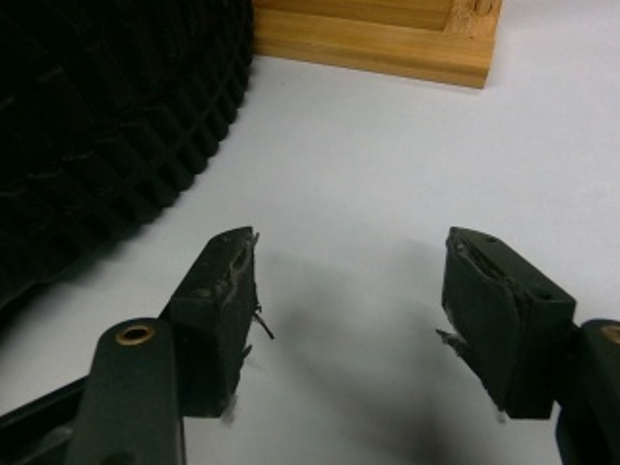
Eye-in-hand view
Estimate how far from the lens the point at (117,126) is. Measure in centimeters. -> about 11.7 centimeters
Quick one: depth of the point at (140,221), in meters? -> about 0.134 meters
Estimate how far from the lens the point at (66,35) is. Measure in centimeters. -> about 9.9 centimeters
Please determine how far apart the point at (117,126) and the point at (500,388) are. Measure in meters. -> about 0.113 meters
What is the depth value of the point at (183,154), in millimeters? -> about 141 millimeters
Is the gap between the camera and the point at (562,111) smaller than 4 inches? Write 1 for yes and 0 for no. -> 0
